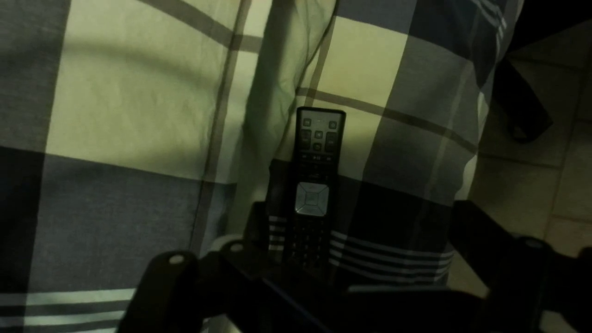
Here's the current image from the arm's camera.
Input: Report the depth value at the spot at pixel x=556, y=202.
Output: Approximately 1.017 m
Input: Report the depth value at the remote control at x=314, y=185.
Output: Approximately 0.352 m
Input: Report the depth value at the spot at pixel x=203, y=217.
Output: Approximately 0.191 m
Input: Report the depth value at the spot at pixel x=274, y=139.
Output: Approximately 0.307 m
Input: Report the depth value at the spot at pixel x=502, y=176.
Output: Approximately 1.022 m
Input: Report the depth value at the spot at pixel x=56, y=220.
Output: Approximately 0.149 m
